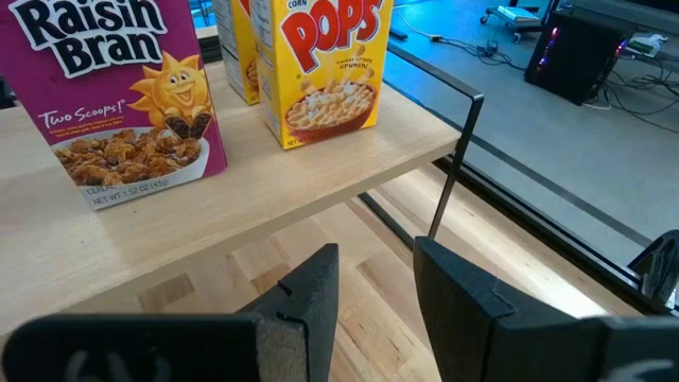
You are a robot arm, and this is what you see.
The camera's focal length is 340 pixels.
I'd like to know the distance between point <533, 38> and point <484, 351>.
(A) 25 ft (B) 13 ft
B
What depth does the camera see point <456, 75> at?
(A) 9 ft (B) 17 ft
A
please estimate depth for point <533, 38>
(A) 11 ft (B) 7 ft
A
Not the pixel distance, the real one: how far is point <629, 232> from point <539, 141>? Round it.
2 ft
